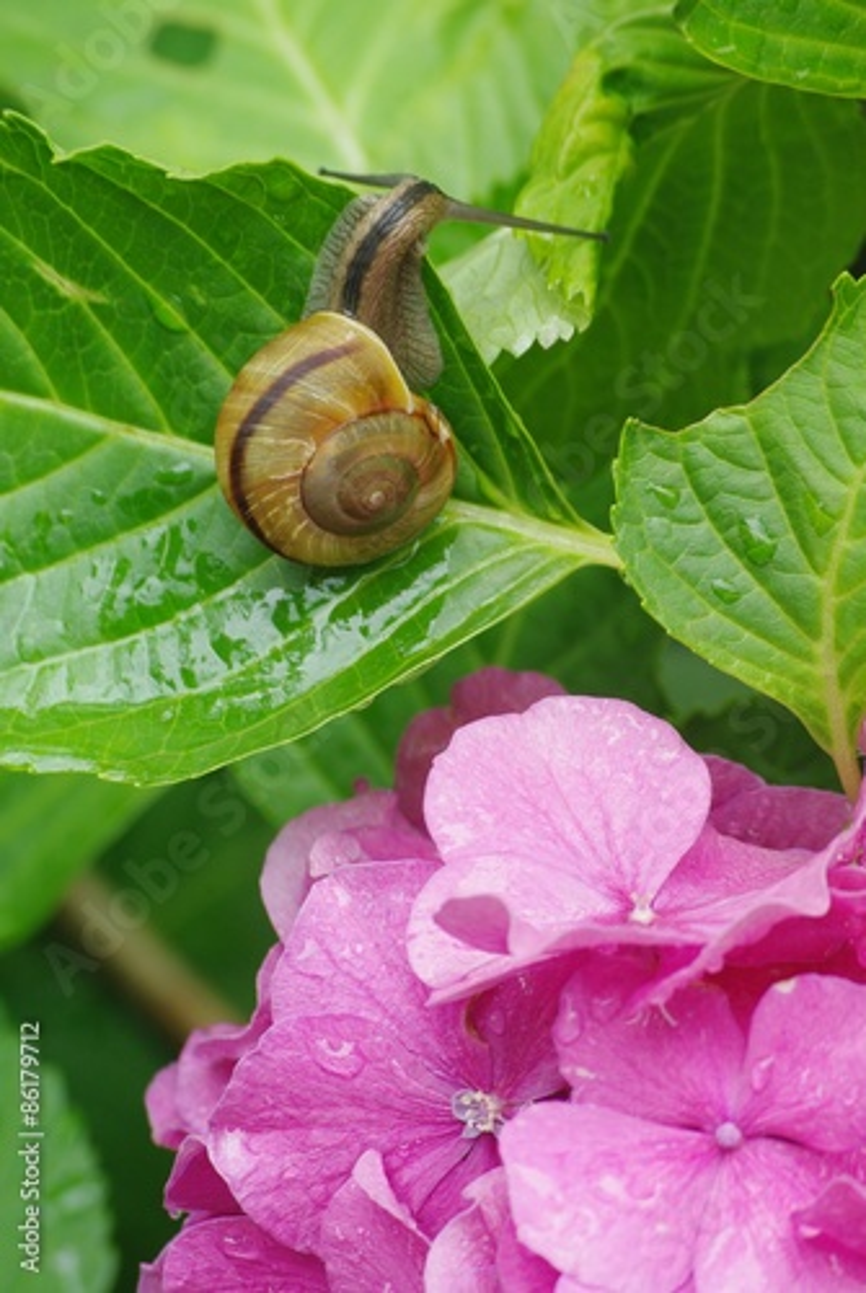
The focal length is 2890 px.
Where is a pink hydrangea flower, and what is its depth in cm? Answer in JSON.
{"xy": [376, 1064], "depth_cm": 26.4}
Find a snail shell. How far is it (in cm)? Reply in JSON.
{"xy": [332, 446], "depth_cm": 30.2}
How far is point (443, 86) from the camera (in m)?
0.41
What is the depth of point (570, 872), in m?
0.26
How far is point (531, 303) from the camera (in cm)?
30.8
